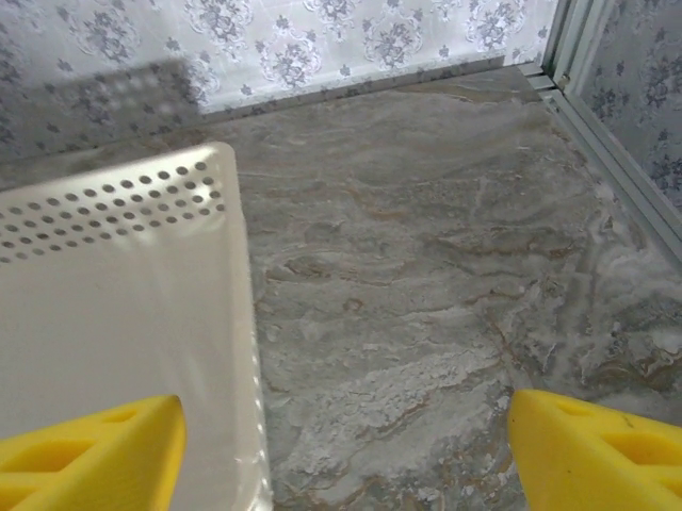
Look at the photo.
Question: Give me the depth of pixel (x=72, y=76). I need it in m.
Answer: Approximately 0.438 meters

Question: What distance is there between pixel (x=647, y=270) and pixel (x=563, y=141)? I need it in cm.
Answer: Approximately 14.9 centimeters

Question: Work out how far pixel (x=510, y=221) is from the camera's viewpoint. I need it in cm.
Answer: Approximately 34.0 centimeters

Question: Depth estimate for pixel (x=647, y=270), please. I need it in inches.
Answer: Approximately 11.8 inches

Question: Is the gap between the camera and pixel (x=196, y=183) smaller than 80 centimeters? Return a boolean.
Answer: True

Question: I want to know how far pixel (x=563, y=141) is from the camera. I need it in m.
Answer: Approximately 0.387 meters

